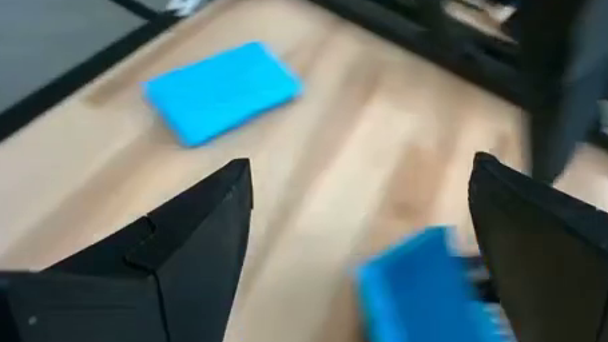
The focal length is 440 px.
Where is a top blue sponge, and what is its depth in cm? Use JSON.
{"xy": [214, 92], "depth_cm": 33.2}
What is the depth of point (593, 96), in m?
0.143
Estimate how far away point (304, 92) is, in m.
0.373
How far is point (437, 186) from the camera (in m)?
0.340
